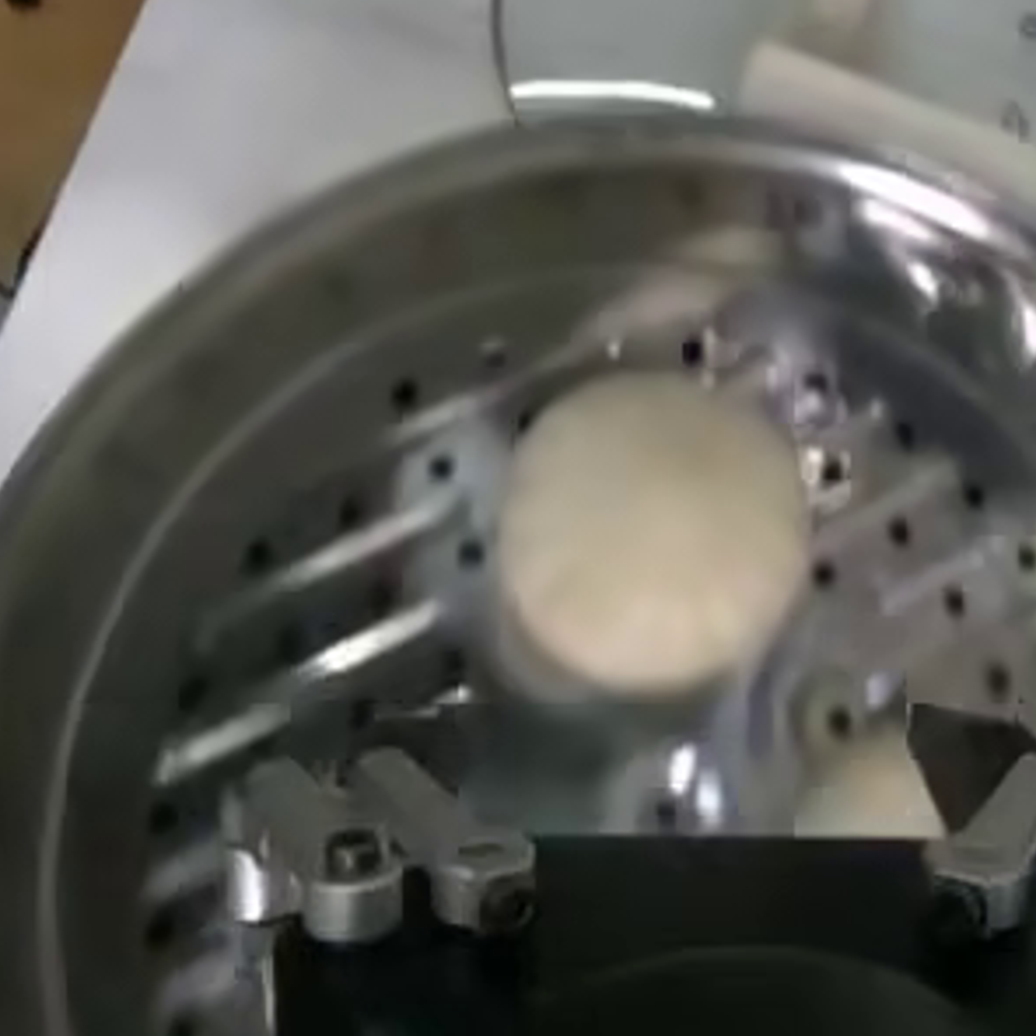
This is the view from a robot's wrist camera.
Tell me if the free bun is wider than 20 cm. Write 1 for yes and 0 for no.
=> 0
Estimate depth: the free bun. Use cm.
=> 25.6
